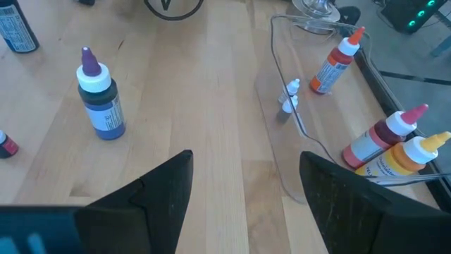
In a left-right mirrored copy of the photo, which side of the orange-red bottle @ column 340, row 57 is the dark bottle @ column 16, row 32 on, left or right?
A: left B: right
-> B
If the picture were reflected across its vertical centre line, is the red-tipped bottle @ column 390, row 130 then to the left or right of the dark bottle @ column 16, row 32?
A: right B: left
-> B
